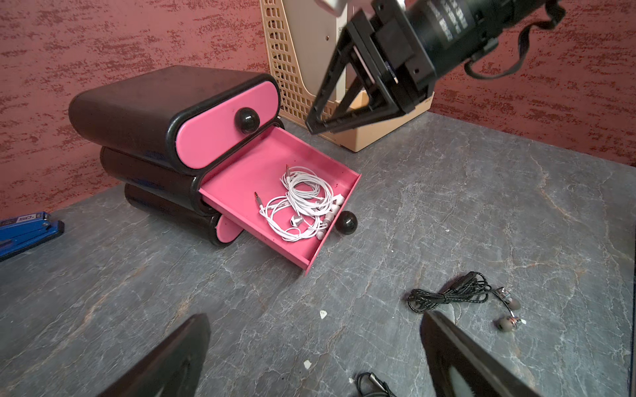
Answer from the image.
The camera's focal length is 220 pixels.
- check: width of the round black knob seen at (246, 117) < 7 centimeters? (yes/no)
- yes
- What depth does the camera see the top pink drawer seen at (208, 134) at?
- 24.9 centimeters
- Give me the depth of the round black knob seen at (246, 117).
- 26.9 centimeters
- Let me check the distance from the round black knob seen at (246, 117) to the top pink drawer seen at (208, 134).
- 4.7 centimeters
